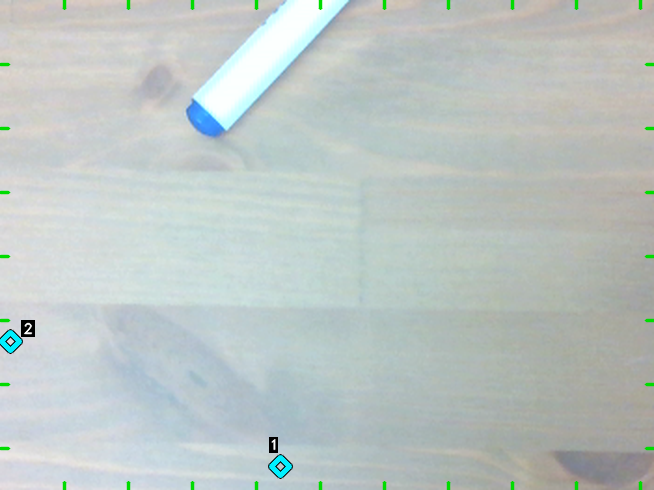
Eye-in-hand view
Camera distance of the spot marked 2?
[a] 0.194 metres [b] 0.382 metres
[b] 0.382 metres

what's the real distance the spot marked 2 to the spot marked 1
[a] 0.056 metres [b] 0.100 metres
[b] 0.100 metres

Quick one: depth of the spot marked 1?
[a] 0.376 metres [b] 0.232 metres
[a] 0.376 metres

